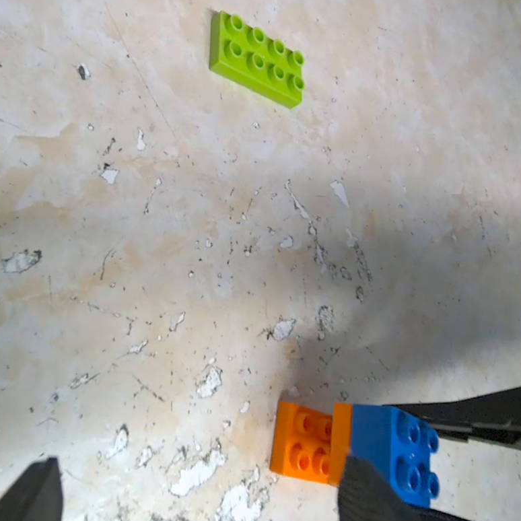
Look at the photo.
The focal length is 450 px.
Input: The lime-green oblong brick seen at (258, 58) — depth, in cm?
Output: 25.9
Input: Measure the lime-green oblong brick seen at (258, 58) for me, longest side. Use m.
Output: 0.067
